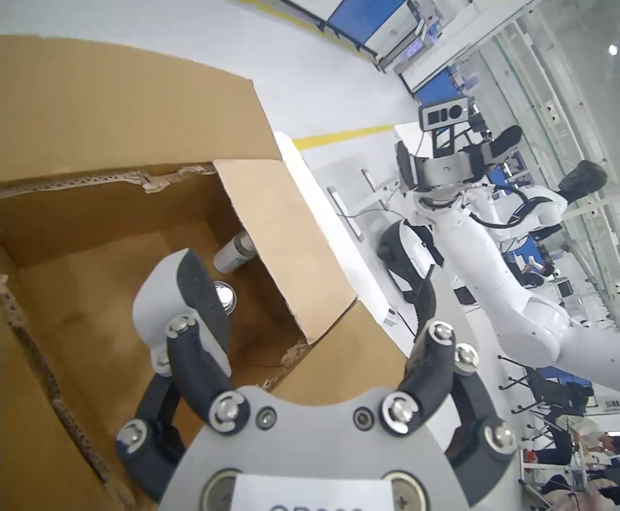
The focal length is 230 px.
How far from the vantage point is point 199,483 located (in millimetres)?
48

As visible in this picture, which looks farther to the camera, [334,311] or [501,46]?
[501,46]

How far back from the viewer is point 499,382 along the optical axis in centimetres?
302.9

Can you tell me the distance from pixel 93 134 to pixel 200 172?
0.095m

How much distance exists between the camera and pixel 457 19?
4208mm

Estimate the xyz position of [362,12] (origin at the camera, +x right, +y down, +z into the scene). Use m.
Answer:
(0.702, -3.689, 3.258)

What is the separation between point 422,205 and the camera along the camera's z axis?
0.388 metres

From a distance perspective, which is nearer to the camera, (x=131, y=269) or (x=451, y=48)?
(x=131, y=269)

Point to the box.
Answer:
(120, 120)

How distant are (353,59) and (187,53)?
3370mm

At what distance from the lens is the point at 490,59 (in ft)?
16.667

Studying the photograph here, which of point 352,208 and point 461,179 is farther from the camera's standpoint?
point 352,208

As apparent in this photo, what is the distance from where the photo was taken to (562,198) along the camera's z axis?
1307 millimetres

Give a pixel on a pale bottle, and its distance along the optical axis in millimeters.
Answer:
(233, 252), 338 millimeters

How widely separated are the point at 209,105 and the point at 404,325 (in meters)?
1.956

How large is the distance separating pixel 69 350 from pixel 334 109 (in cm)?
294.1

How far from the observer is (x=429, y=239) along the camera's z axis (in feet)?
6.461

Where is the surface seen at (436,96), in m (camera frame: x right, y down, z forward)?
(2.972, -3.963, 5.511)

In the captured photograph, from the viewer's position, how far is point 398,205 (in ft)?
8.648
